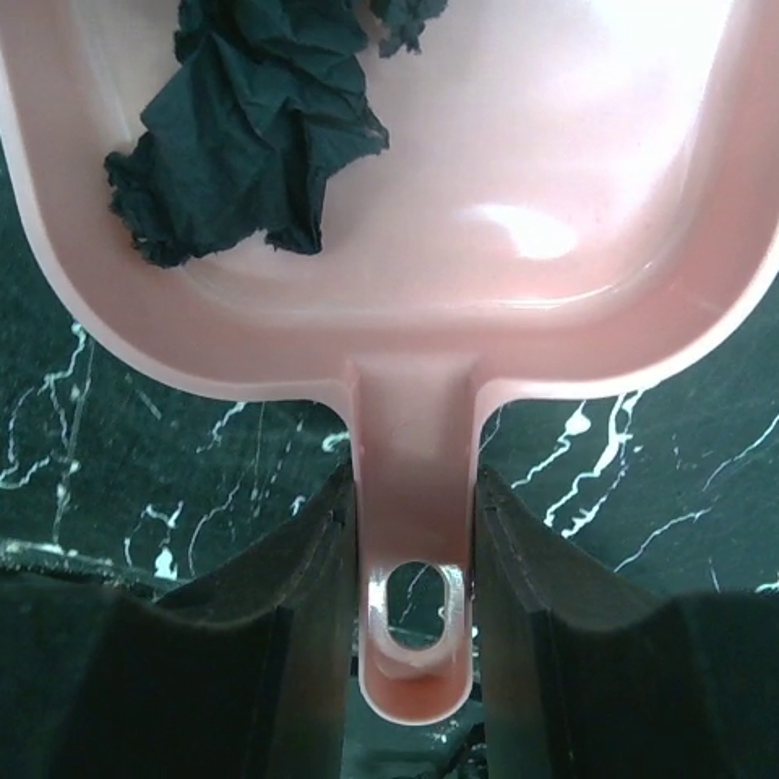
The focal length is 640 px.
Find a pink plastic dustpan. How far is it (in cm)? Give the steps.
Location: (576, 211)
Opposite edges: (407, 55), (407, 723)
Apparent size = 723 - 55 = 668 px
Real size ≈ 14.1 cm
Distance from the camera = focal length × real size / apparent size = 640 × 14.1 / 668 = 13.5 cm
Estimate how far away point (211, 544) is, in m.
0.198
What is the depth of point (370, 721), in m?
0.259
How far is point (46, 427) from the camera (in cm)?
17.1
